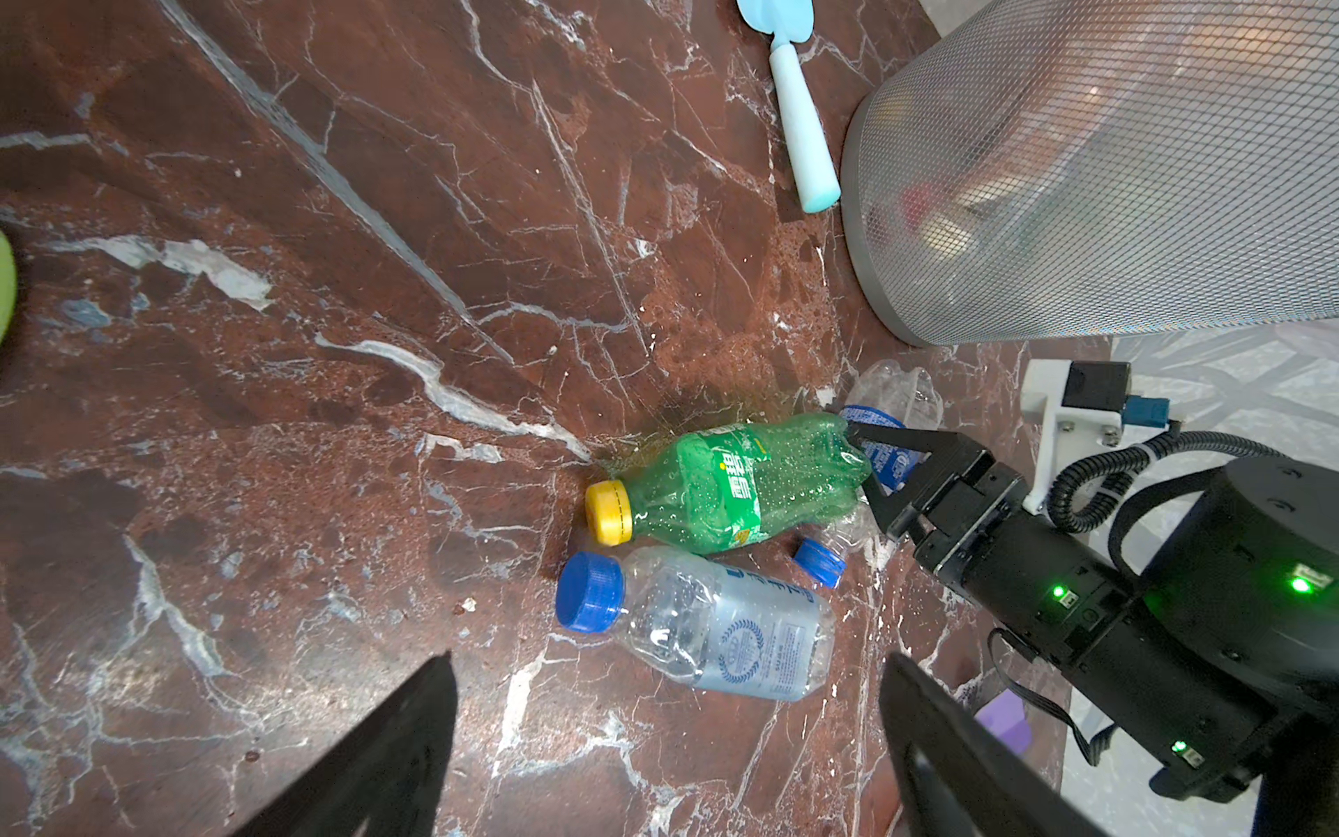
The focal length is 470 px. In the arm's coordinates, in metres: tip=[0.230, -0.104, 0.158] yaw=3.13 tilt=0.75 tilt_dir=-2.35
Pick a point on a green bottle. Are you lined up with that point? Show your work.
Green bottle: at (736, 483)
Spot straight below the gripper: (484, 547)
Gap right in the picture ≈ 0.107 m
Gap up in the picture ≈ 0.026 m
Picture right, in the arm's axes = (cos(yaw), sin(yaw)) = (cos(3.13), sin(3.13)) = (-1.000, 0.012)
Picture up, in the arm's axes = (-sin(yaw), cos(yaw)) = (-0.012, -1.000)
Move = gap right × picture right + gap up × picture up = 0.107 × (-1.000, 0.012) + 0.026 × (-0.012, -1.000) = (-0.107, -0.025) m
Goal = tip + move = (0.230, -0.104) + (-0.107, -0.025) = (0.123, -0.129) m
Length of the move = √((-0.107)² + (-0.025)²) = 0.110 m
Lined up (within 0.02 m)? 0.110 ≥ 0.02, so no
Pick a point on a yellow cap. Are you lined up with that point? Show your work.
Yellow cap: at (607, 495)
Spot straight below the gripper: (484, 547)
Gap right in the picture ≈ 0.050 m
Gap up in the picture ≈ 0.022 m
Picture right, in the arm's axes = (cos(yaw), sin(yaw)) = (cos(3.13), sin(3.13)) = (-1.000, 0.012)
Picture up, in the arm's axes = (-sin(yaw), cos(yaw)) = (-0.012, -1.000)
Move = gap right × picture right + gap up × picture up = 0.050 × (-1.000, 0.012) + 0.022 × (-0.012, -1.000) = (-0.050, -0.021) m
Goal = tip + move = (0.230, -0.104) + (-0.050, -0.021) = (0.180, -0.125) m
Length of the move = √((-0.050)² + (-0.021)²) = 0.054 m
Lined up (within 0.02 m)? 0.054 ≥ 0.02, so no
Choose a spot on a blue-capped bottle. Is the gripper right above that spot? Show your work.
Blue-capped bottle: at (722, 626)
Spot straight below the gripper: (484, 547)
Gap right in the picture ≈ 0.097 m
Gap up in the picture ≈ -0.037 m
Picture right, in the arm's axes = (cos(yaw), sin(yaw)) = (cos(3.13), sin(3.13)) = (-1.000, 0.012)
Picture up, in the arm's axes = (-sin(yaw), cos(yaw)) = (-0.012, -1.000)
Move = gap right × picture right + gap up × picture up = 0.097 × (-1.000, 0.012) + (-0.037) × (-0.012, -1.000) = (-0.097, 0.038) m
Goal = tip + move = (0.230, -0.104) + (-0.097, 0.038) = (0.133, -0.066) m
Length of the move = √((-0.097)² + 0.038²) = 0.104 m
Lined up (within 0.02 m)? 0.104 ≥ 0.02, so no
